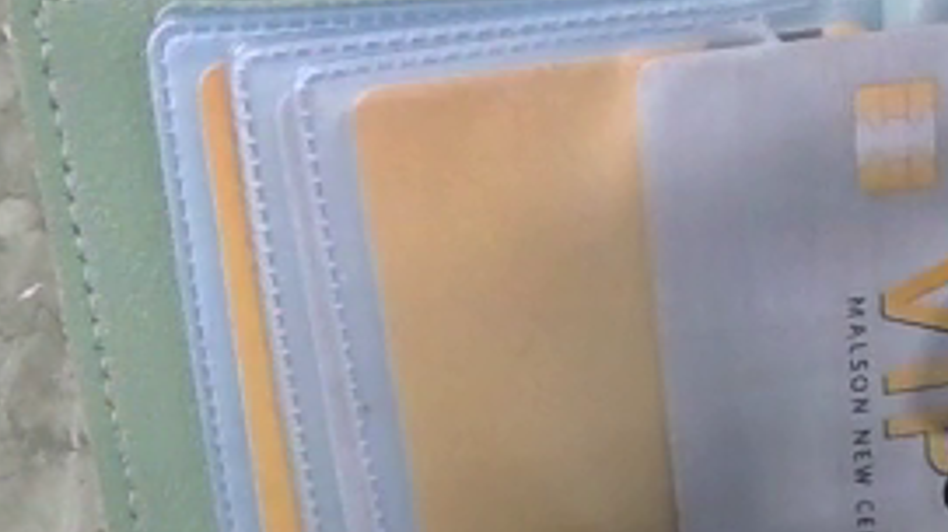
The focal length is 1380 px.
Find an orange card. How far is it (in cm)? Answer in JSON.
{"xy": [491, 351], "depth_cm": 14.9}
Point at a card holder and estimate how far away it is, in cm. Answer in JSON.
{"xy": [106, 281], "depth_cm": 13.9}
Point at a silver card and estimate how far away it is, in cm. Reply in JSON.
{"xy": [876, 281], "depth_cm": 15.8}
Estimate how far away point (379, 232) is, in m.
0.143
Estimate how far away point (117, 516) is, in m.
0.147
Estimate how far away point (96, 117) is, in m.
0.134
